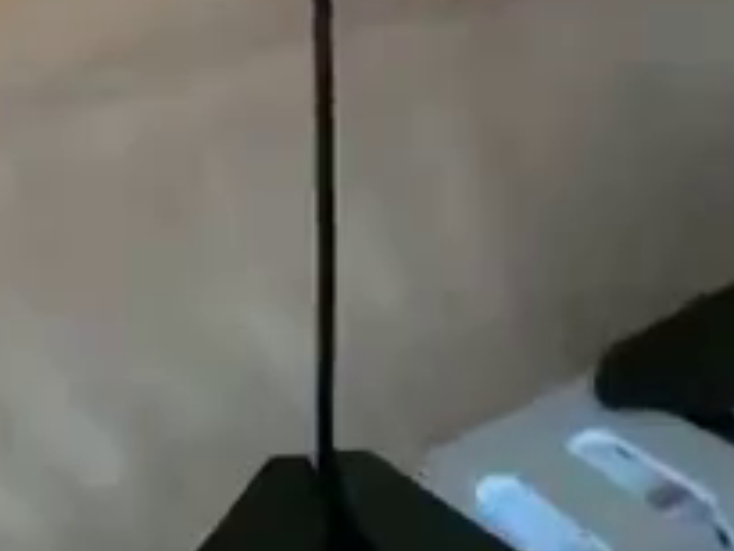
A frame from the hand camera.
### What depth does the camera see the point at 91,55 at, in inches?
About 5.1 in.

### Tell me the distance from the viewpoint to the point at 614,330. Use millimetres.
About 171 mm.

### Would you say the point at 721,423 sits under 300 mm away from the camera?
Yes.

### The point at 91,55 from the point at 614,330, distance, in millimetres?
About 84 mm.

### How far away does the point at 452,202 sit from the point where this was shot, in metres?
About 0.154 m.

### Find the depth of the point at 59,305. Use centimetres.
About 13.6 cm.

